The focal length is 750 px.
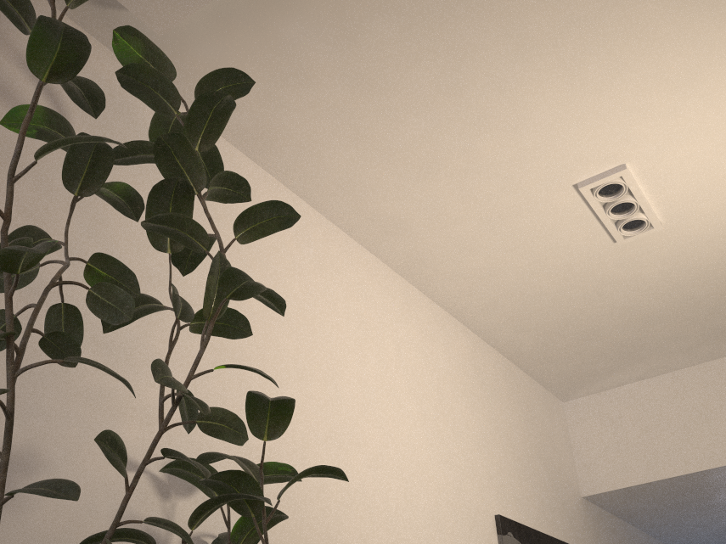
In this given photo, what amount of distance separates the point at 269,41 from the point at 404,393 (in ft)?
6.43

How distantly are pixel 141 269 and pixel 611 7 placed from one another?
2055 mm

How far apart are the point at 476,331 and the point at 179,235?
3446 mm

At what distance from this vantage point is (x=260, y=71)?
3169mm

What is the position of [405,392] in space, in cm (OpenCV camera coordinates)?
(23, 66, 406)

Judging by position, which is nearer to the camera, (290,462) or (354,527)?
(290,462)

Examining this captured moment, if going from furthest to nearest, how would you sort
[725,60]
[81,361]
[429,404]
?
[429,404], [725,60], [81,361]

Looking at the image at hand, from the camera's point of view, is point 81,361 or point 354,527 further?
point 354,527

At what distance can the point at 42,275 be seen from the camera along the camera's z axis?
239 centimetres

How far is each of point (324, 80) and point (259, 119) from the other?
0.37 m

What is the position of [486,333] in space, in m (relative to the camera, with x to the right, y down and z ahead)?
(0.86, 0.43, 5.20)

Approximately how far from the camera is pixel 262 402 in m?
2.00

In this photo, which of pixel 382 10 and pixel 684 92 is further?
pixel 684 92

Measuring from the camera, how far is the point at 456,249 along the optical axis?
4.32 m

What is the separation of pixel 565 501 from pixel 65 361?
4.75m

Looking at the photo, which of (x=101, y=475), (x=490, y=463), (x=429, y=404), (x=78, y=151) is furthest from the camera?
(x=490, y=463)

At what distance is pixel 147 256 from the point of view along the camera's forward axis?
2798 mm

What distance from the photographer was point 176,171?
2131mm

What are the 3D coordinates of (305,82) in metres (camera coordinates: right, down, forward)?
(-0.24, -0.79, 3.23)

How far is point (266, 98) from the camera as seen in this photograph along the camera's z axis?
329cm

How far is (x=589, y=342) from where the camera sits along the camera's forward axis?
539 cm

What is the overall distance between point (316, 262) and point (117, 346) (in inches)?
55.4

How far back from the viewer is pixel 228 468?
2.74m
